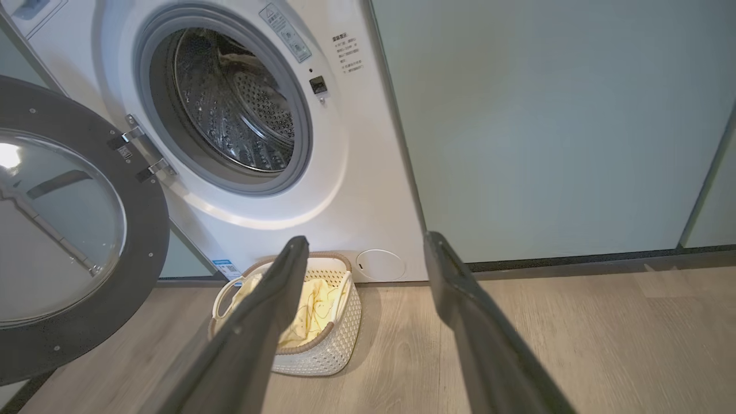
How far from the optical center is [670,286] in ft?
1.627

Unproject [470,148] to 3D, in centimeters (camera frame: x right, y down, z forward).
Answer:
(15.6, -8.6, 42.0)

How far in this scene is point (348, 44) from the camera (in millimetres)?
363

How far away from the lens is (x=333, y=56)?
0.375 metres

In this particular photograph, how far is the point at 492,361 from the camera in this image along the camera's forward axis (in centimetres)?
6.2

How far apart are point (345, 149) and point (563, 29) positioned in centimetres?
32.7

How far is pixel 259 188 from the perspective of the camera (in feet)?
1.926

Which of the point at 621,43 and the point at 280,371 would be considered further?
the point at 280,371

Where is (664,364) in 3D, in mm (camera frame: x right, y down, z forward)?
(467, 248, 407)

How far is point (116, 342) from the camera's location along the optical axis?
874 mm

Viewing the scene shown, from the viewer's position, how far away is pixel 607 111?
354mm

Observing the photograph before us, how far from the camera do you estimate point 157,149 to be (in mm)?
567

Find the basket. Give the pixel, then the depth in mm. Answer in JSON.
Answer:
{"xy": [340, 345], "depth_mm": 512}

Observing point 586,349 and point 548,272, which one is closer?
point 586,349

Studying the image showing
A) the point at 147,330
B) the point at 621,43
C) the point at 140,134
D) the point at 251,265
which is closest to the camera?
the point at 621,43

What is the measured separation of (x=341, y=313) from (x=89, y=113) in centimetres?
56.5

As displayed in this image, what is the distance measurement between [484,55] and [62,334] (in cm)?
76.3

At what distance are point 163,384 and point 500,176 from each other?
2.984ft
